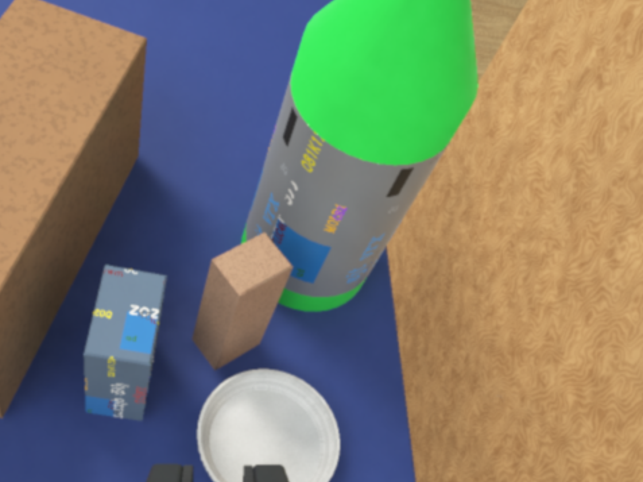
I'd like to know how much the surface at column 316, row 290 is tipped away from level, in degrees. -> 90
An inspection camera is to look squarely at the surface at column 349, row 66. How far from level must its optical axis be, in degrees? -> 29
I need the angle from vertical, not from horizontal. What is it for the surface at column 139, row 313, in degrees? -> 90
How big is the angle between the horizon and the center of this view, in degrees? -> 52
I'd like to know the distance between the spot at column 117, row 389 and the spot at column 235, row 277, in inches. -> 2.7
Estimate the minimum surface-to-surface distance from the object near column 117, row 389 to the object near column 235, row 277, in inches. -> 0.7
